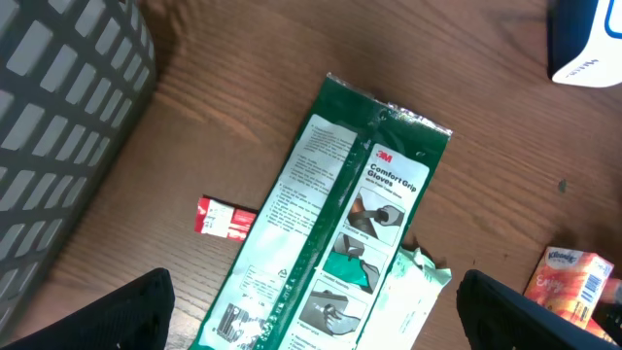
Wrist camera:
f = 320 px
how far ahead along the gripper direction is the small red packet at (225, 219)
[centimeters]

18.3 centimeters along the approach axis.

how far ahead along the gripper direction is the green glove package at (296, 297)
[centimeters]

13.6 centimeters along the approach axis.

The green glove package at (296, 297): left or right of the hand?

Easy: left.

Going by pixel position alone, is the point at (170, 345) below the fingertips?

Yes.

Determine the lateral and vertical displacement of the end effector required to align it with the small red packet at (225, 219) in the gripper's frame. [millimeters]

To center the small red packet at (225, 219) on the tool axis, the gripper moves 84 millimeters to the left and 99 millimeters down.

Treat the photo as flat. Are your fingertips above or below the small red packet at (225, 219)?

In the photo, the fingertips are below the small red packet at (225, 219).

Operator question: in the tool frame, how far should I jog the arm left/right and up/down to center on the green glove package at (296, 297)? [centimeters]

It's 1.4 centimeters to the left and 15.1 centimeters down in the gripper's frame.

